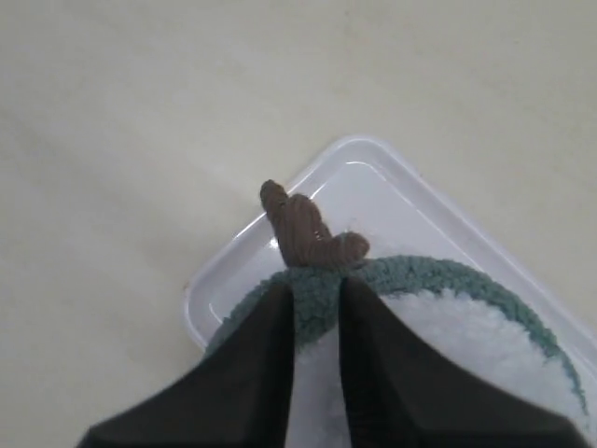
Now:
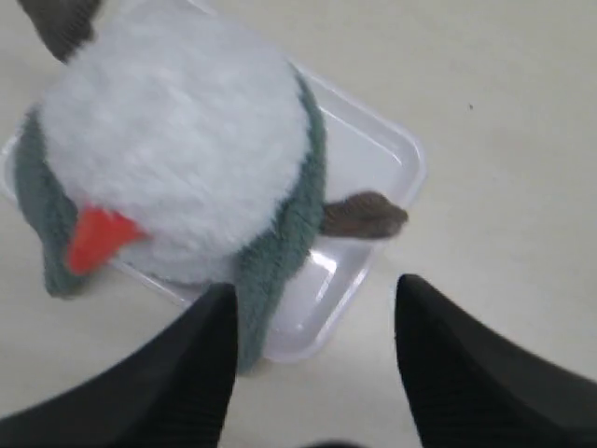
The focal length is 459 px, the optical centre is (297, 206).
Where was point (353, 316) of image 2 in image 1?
out of view
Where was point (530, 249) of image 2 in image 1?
out of view
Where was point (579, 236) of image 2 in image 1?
out of view
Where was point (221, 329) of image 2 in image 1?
on the gripper
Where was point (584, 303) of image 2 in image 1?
out of view
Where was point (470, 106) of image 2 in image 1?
out of view
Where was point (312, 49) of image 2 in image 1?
[525, 240]
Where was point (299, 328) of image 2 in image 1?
out of view
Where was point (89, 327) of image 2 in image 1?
out of view
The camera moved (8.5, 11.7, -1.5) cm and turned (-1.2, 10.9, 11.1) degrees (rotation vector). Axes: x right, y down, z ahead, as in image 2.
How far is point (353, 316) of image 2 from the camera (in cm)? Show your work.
Same point in image 1: out of view, so can't triangulate
Estimated depth ≈ 32.8 cm
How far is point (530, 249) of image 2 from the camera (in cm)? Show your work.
Same point in image 1: out of view, so can't triangulate
Estimated depth ≈ 35.0 cm
